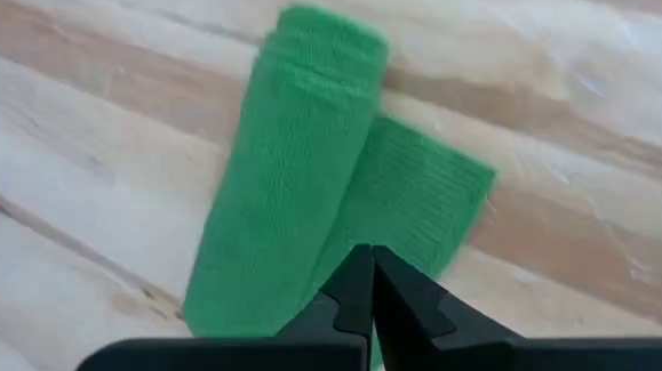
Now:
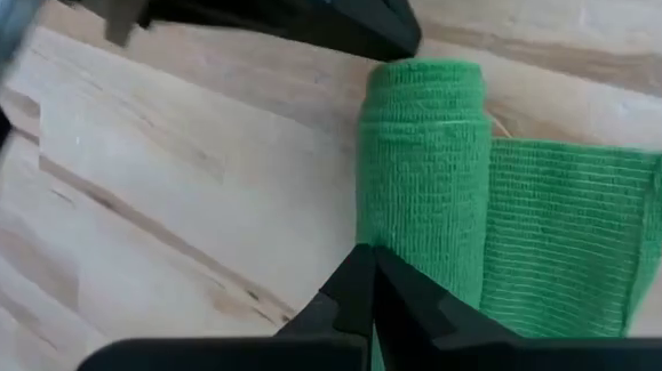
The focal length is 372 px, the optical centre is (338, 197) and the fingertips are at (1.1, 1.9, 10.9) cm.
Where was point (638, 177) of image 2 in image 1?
[466, 182]
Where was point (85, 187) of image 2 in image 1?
out of view
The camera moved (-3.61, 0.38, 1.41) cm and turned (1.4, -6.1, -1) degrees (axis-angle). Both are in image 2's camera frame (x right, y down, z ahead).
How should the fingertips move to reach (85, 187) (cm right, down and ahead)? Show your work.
Match in image 1: out of view, so can't triangulate
Estimated depth ≈ 22.0 cm
Right of the camera ≈ -15.2 cm
Down from the camera ≈ -0.6 cm
Offset = (right, down, depth) − fingertips = (-15.2, -0.6, 22.0) − (1.1, 1.9, 10.9) = (-16.3, -2.5, 11.1) cm
Between the fingers? no
